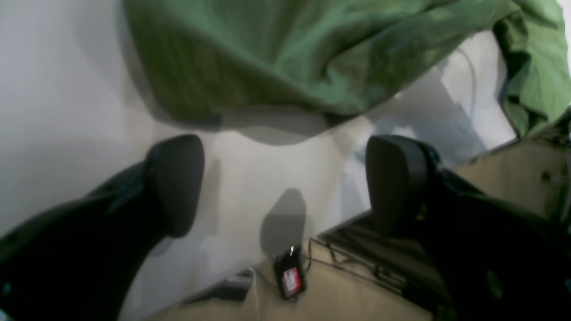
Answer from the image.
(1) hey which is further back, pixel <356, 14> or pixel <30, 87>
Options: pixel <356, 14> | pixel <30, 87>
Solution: pixel <356, 14>
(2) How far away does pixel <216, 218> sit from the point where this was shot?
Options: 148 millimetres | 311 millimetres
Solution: 148 millimetres
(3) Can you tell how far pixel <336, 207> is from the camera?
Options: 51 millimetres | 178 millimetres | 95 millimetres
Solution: 178 millimetres
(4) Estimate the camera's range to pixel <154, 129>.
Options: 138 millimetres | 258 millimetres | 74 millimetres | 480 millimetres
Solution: 138 millimetres
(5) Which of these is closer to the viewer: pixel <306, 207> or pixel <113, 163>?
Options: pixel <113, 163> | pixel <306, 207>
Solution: pixel <113, 163>
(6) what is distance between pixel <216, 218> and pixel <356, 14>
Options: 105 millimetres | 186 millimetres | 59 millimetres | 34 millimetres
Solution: 186 millimetres
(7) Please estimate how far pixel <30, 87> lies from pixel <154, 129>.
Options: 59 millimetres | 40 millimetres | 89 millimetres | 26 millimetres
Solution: 59 millimetres
